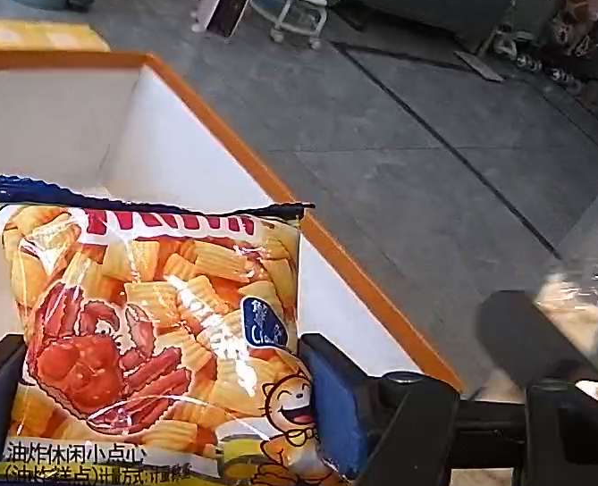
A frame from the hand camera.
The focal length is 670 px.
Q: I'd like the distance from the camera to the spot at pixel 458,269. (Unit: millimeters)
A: 1571 mm
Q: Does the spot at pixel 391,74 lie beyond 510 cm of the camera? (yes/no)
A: no
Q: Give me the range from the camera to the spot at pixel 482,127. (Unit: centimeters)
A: 251.4 cm
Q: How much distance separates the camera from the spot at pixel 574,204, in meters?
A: 2.422 m
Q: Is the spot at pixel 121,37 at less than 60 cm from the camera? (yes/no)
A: no
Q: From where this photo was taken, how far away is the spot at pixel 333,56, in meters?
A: 2.238 m
